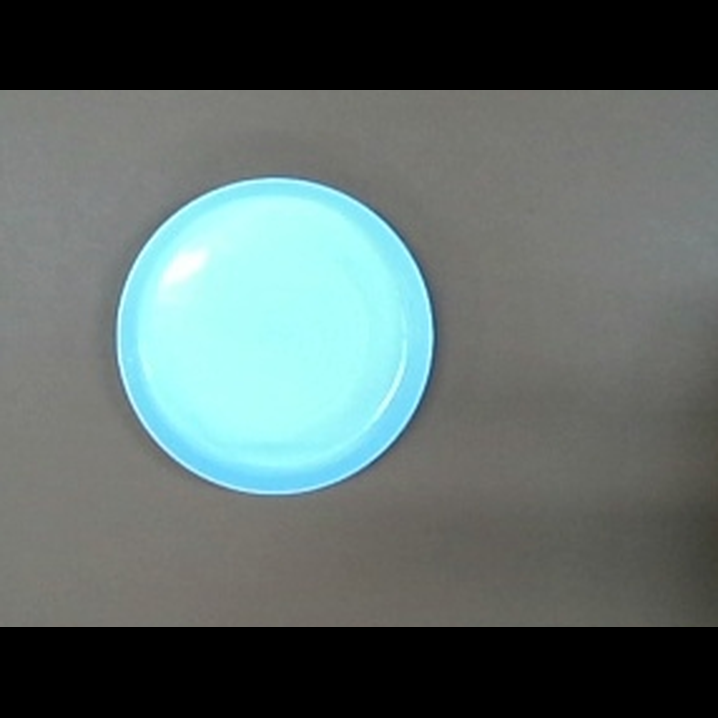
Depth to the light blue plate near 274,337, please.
The camera is 58.4 centimetres from the light blue plate near 274,337.
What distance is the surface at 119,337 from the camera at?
Maybe 56.5 centimetres.
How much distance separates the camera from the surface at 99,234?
Around 57.6 centimetres.
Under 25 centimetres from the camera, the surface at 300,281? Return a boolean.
false
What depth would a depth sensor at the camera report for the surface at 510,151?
59.3 centimetres, roughly.
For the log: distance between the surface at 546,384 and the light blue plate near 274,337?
Just about 16.8 centimetres.
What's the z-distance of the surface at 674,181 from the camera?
It's about 60.2 centimetres away.
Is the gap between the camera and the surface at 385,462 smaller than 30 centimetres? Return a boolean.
false
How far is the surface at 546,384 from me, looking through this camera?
The surface at 546,384 sits about 60.4 centimetres away.
